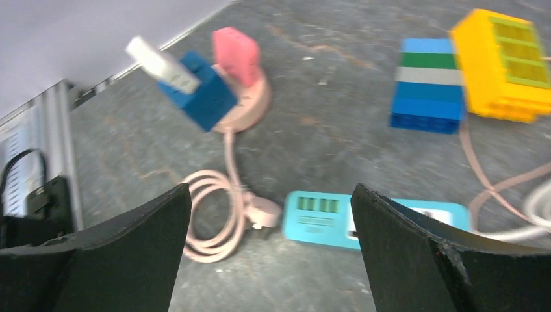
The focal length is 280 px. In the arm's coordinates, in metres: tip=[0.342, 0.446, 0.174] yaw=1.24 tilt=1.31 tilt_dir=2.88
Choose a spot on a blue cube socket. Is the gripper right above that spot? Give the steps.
Blue cube socket: pixel (205, 105)
Where the gripper would land: (307, 229)
Error right in the image ≈ -0.103 m
Error up in the image ≈ 0.135 m
Image right, in the arm's axes = (cos(yaw), sin(yaw)) = (cos(1.24), sin(1.24)) = (0.325, 0.946)
Image up, in the arm's axes = (-sin(yaw), cos(yaw)) = (-0.946, 0.325)
Move = error right × image right + error up × image up = -0.103 × (0.325, 0.946) + 0.135 × (-0.946, 0.325) = (-0.161, -0.054) m
New position = tip + move = (0.342, 0.446) + (-0.161, -0.054) = (0.181, 0.392) m
Distance to move = √((-0.161)² + (-0.054)²) = 0.170 m
Lined up (within 0.02 m)? 0.170 ≥ 0.02, so no
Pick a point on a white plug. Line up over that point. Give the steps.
White plug: pixel (159, 64)
Where the gripper would land: (307, 229)
Error right in the image ≈ -0.111 m
Error up in the image ≈ 0.131 m
Image right, in the arm's axes = (cos(yaw), sin(yaw)) = (cos(1.24), sin(1.24)) = (0.325, 0.946)
Image up, in the arm's axes = (-sin(yaw), cos(yaw)) = (-0.946, 0.325)
Move = error right × image right + error up × image up = -0.111 × (0.325, 0.946) + 0.131 × (-0.946, 0.325) = (-0.160, -0.062) m
New position = tip + move = (0.342, 0.446) + (-0.160, -0.062) = (0.182, 0.384) m
Distance to move = √((-0.160)² + (-0.062)²) = 0.172 m
Lined up to begin with (within 0.02 m)? 0.172 ≥ 0.02, so no
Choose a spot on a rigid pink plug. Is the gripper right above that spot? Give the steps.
Rigid pink plug: pixel (236, 50)
Where the gripper would land: (307, 229)
Error right in the image ≈ -0.066 m
Error up in the image ≈ 0.196 m
Image right, in the arm's axes = (cos(yaw), sin(yaw)) = (cos(1.24), sin(1.24)) = (0.325, 0.946)
Image up, in the arm's axes = (-sin(yaw), cos(yaw)) = (-0.946, 0.325)
Move = error right × image right + error up × image up = -0.066 × (0.325, 0.946) + 0.196 × (-0.946, 0.325) = (-0.207, 0.001) m
New position = tip + move = (0.342, 0.446) + (-0.207, 0.001) = (0.135, 0.447) m
Distance to move = √((-0.207)² + 0.001²) = 0.207 m
Lined up (within 0.02 m)? 0.207 ≥ 0.02, so no
